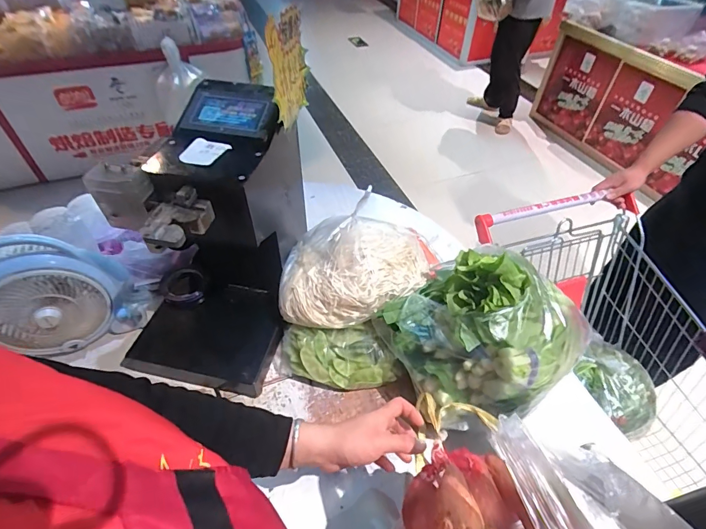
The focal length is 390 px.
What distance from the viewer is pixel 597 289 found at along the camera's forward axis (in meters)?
1.068

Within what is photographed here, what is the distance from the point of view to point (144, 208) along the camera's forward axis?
53.6 centimetres

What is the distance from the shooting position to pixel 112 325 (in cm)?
76.5

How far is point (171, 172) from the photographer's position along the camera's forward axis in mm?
537

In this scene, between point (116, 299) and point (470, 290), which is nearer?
point (470, 290)

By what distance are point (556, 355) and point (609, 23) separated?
88.80 inches

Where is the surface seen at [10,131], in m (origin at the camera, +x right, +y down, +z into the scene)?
(-1.852, -0.719, 2.085)

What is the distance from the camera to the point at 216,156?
1.842 feet

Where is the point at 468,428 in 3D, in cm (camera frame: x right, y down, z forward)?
(17.9, 25.5, 59.9)

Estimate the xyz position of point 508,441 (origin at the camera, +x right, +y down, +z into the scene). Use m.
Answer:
(0.131, 0.149, 0.325)

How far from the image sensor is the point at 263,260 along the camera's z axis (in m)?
0.784

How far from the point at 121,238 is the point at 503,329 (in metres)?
0.806

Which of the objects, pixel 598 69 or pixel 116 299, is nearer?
pixel 116 299

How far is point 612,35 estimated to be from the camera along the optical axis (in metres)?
2.021

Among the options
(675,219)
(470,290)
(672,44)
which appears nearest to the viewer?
(470,290)

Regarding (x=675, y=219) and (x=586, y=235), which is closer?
(x=586, y=235)

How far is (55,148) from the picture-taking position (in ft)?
7.321

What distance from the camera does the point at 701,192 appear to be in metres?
1.040

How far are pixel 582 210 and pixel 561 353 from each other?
0.515 metres

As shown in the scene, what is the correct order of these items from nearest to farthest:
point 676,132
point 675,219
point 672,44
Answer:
point 676,132
point 675,219
point 672,44

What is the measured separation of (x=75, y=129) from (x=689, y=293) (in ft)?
9.735

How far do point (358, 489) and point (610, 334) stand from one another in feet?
2.836

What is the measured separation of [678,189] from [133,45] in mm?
2732
